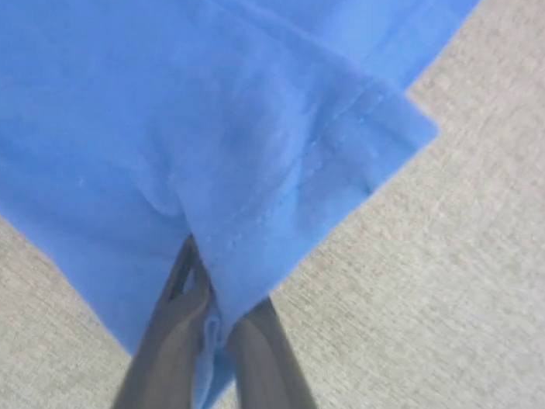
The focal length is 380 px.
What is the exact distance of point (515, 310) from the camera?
0.160 meters

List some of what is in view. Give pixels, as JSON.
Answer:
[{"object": "blue hem", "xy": [246, 186]}]

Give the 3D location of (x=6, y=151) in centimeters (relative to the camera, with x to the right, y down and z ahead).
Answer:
(-9.6, -2.0, 12.6)

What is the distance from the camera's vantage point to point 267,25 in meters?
0.138

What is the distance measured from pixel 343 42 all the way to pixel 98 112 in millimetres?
91

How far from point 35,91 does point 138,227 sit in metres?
0.062

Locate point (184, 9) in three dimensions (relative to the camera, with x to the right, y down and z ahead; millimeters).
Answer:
(-31, -70, 135)

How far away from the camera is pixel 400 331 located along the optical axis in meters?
0.151

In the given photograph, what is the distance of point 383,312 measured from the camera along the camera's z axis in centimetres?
15.0

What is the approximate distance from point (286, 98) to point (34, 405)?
14.9 centimetres

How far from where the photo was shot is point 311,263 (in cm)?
14.4

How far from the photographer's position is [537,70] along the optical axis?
0.538 ft

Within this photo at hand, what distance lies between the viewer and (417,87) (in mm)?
152

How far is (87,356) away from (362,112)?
0.133 m

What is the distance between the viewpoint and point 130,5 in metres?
0.132

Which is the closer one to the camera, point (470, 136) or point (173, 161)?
point (173, 161)

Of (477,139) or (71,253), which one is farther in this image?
(477,139)
